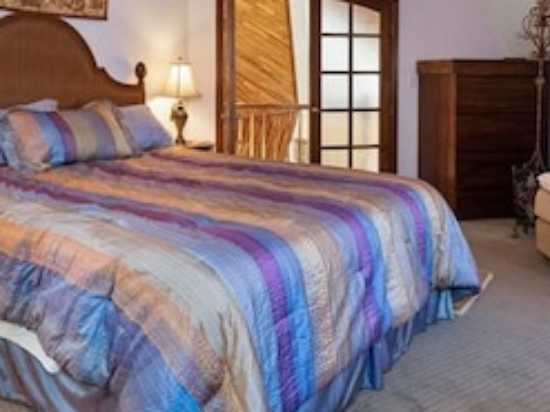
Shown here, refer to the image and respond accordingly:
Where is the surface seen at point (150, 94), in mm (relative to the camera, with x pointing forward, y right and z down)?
(4828, -989, -875)

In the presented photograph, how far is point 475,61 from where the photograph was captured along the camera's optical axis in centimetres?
498

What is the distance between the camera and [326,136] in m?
5.44

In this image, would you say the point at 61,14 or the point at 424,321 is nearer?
the point at 424,321

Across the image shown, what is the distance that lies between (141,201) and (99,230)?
1.50 feet

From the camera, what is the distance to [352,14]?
5258mm

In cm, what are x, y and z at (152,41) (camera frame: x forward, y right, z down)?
(476, -96, -129)

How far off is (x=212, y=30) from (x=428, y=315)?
115 inches

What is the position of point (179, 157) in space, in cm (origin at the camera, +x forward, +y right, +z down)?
(374, -58, -30)

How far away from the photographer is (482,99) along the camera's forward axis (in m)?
5.05

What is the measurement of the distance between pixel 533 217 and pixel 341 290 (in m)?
3.28

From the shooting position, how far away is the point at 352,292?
7.75 ft

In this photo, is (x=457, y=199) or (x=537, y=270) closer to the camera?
(x=537, y=270)

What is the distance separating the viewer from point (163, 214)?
2.32 metres

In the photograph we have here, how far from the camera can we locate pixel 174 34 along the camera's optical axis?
196 inches

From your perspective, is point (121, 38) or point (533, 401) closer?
point (533, 401)

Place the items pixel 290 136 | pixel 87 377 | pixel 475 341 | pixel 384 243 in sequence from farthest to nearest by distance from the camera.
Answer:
pixel 290 136 → pixel 475 341 → pixel 384 243 → pixel 87 377

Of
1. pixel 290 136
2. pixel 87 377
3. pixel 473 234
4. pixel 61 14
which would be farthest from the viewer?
pixel 290 136

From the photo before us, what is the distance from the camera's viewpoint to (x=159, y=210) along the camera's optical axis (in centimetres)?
239

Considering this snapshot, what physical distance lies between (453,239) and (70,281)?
1849 millimetres

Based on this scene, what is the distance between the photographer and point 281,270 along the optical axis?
2.03m

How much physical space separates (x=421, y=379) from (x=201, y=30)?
3364mm

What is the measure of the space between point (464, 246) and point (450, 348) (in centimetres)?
47
